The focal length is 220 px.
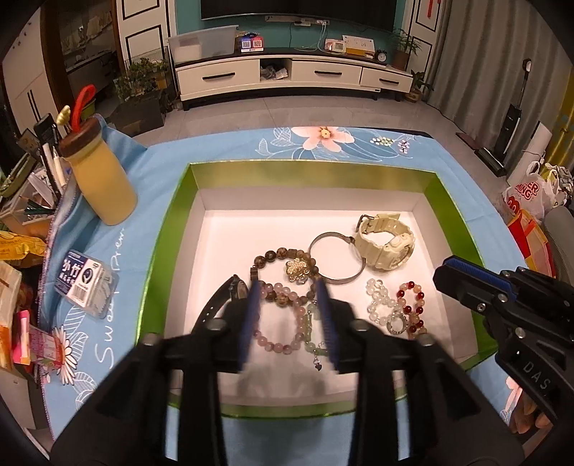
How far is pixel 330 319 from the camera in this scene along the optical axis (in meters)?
0.087

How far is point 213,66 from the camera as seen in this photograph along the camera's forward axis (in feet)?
3.827

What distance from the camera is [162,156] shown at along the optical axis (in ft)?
1.040

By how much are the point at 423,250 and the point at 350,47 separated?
2.065 m

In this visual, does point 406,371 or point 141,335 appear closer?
point 406,371

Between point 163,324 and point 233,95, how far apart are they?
174.3cm

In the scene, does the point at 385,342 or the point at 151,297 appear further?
the point at 151,297

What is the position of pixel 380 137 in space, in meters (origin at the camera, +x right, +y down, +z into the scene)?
(0.186, -0.179, 0.385)

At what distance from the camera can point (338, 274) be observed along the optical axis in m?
0.212

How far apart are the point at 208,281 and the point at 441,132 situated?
2.134 metres

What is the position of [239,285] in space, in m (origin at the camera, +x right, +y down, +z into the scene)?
(-0.039, 0.048, 0.175)

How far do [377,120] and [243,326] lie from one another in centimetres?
175.0

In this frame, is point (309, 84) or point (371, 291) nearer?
point (371, 291)

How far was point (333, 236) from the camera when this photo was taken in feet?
0.779

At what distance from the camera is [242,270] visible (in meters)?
0.210

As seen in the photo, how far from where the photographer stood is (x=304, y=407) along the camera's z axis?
10.1 centimetres

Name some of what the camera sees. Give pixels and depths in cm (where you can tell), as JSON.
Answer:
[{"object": "toothpick box", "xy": [86, 283]}, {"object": "black watch strap", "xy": [222, 298]}, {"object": "cream watch", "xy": [386, 244]}, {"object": "metal bangle", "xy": [335, 258]}, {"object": "gold charm", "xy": [297, 270], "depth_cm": 20.2}, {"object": "yellow bottle", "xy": [102, 183], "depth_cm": 19.5}]

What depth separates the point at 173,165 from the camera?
12.04 inches
